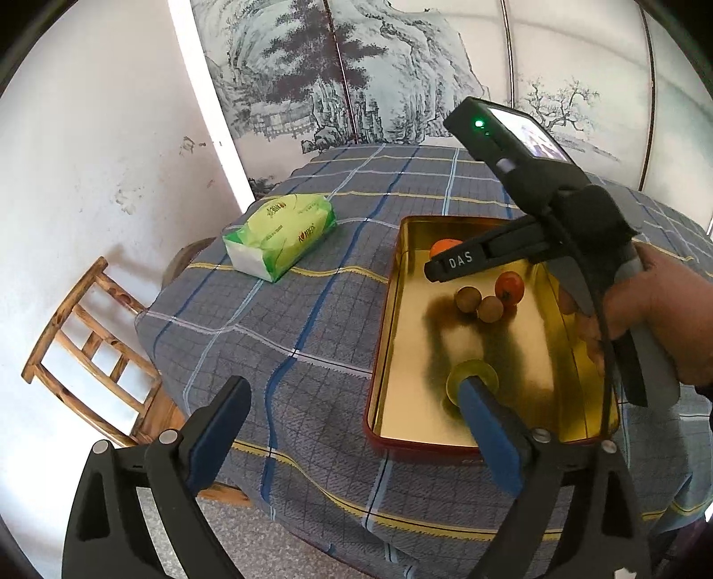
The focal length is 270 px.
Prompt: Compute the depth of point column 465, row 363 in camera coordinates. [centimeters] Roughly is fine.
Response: 18

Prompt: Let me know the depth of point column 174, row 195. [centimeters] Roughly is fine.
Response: 78

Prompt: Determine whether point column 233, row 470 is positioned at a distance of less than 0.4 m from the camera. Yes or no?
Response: Yes.

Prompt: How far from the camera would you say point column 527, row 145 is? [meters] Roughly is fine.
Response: 0.10

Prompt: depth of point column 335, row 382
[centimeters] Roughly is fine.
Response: 22

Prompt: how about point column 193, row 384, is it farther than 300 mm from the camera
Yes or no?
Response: No.

